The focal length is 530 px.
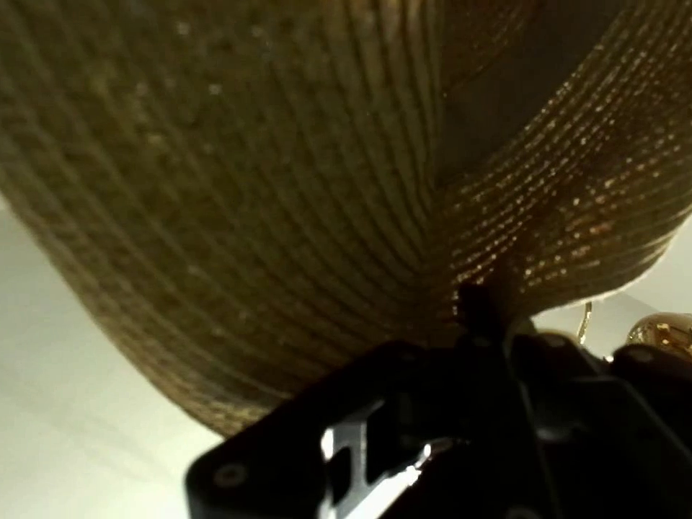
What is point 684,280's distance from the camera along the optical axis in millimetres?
1931

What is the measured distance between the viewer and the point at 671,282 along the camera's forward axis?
77.35 inches

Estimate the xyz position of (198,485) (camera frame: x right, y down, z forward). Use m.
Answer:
(-0.022, 0.035, 0.083)

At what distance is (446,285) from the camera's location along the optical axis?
0.523ft

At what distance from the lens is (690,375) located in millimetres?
107

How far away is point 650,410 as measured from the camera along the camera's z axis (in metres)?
0.090

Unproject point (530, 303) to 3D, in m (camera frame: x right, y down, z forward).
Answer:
(0.053, 0.012, 0.147)

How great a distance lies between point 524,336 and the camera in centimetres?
13.0

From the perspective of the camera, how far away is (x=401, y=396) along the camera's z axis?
0.371ft

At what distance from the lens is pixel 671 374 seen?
107mm

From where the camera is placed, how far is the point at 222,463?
8.8 centimetres

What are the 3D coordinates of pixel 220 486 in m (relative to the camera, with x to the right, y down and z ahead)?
(-0.019, 0.035, 0.084)
